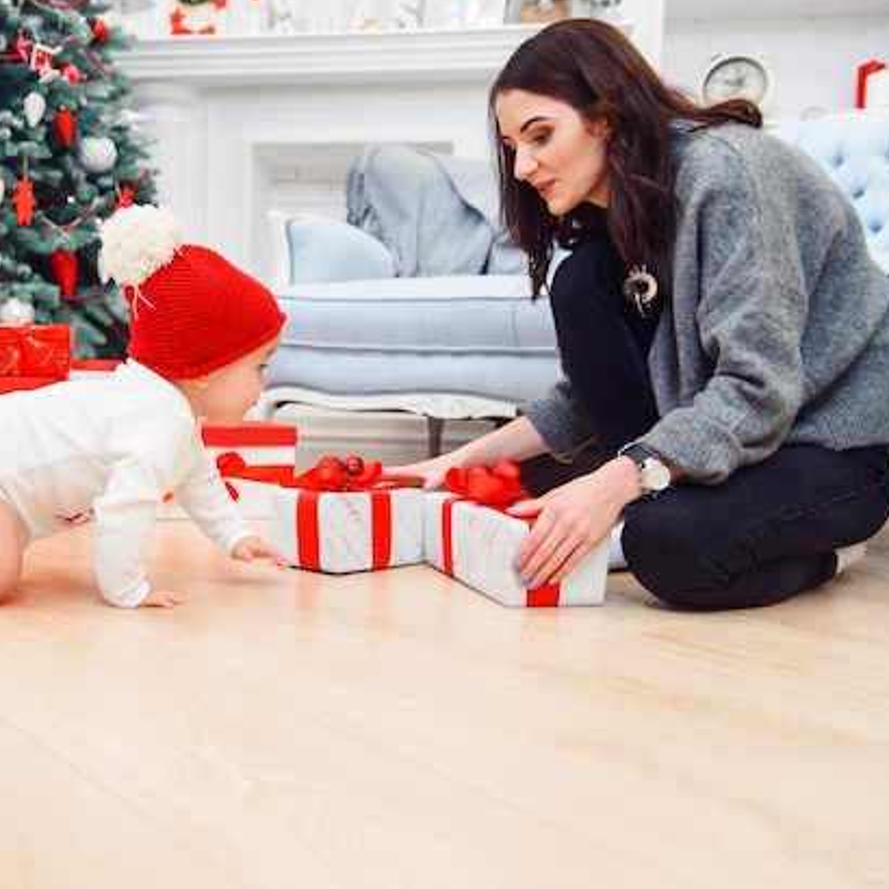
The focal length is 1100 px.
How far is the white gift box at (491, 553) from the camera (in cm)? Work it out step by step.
Edges: (423, 534), (606, 587)
True span ≈ 23.5 cm
Span in pixels = √((606 - 423)² + (587 - 534)²) = 191 px
Depth = focal length · true span / span in pixels = 1100 · 23.5 / 191 = 135.3 cm
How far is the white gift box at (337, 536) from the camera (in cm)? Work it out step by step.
Edges: (268, 530), (424, 532)
True span ≈ 21.7 cm
Span in pixels = √((424 - 268)² + (532 - 530)²) = 156 px
Depth = focal length · true span / span in pixels = 1100 · 21.7 / 156 = 153.0 cm
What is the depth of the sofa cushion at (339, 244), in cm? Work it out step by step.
Edges: (275, 260), (391, 253)
True span ≈ 27.7 cm
Span in pixels = √((391 - 275)² + (260 - 253)²) = 116 px
Depth = focal length · true span / span in pixels = 1100 · 27.7 / 116 = 262.7 cm
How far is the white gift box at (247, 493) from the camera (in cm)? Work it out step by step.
Edges: (159, 516), (296, 428)
True span ≈ 30.4 cm
Span in pixels = √((296 - 159)² + (516 - 428)²) = 163 px
Depth = focal length · true span / span in pixels = 1100 · 30.4 / 163 = 205.2 cm
